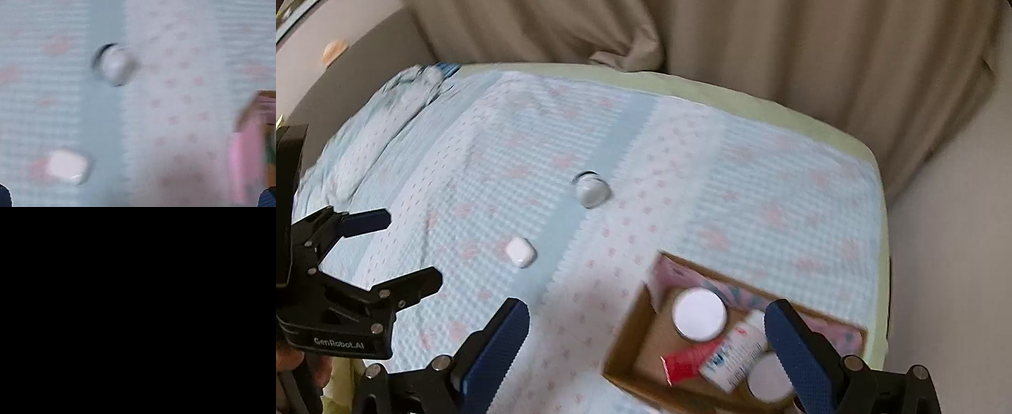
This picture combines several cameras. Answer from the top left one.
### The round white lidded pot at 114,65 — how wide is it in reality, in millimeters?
72 millimetres

